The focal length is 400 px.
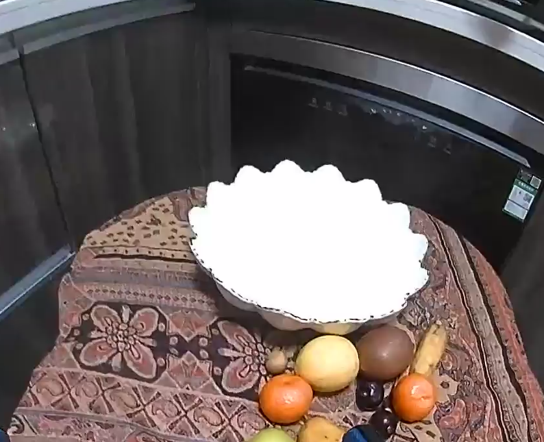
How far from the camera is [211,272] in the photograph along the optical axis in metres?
0.405

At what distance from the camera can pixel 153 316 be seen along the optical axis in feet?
1.357

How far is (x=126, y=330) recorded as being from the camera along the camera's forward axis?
1.282ft

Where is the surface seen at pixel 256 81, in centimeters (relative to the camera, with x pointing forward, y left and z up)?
(73.5, 1.7, 26.8)

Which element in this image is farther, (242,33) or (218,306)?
(242,33)

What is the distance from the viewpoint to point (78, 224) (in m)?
0.582

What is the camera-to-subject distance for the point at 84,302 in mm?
421

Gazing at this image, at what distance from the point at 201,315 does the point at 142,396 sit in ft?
0.385

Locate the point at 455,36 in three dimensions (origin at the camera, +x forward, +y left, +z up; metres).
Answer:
(0.517, -0.289, 0.289)

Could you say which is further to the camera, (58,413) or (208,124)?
(208,124)

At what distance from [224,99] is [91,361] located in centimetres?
59.0

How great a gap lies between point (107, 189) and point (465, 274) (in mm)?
571

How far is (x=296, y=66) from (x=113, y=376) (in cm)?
58.6

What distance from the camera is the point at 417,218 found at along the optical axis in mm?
631

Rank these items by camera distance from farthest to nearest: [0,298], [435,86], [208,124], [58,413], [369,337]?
[208,124], [435,86], [0,298], [369,337], [58,413]

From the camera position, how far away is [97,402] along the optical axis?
31.4cm

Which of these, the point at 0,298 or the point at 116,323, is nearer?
the point at 116,323

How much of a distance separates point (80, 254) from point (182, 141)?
13.79 inches

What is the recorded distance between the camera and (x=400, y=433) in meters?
0.332

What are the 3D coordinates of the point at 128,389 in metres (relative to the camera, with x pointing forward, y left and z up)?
(0.338, 0.135, -0.160)

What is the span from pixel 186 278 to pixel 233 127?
44.0 centimetres

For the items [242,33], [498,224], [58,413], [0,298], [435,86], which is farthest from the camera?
[242,33]

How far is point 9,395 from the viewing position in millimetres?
517
